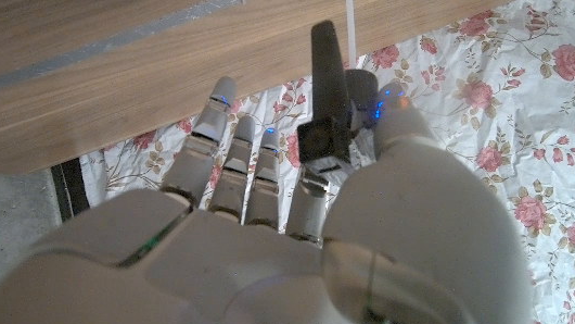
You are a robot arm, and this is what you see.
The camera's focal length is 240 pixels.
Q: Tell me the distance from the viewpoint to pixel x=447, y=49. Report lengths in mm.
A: About 539 millimeters.
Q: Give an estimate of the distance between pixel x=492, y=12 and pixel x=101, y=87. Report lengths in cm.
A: About 79.2 centimeters.
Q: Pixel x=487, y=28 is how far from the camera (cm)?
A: About 53.7 centimeters.
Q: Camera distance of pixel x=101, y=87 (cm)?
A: About 35.8 centimeters.
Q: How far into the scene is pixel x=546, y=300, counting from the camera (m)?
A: About 0.441 meters.
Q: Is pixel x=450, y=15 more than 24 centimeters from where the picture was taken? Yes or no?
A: Yes.
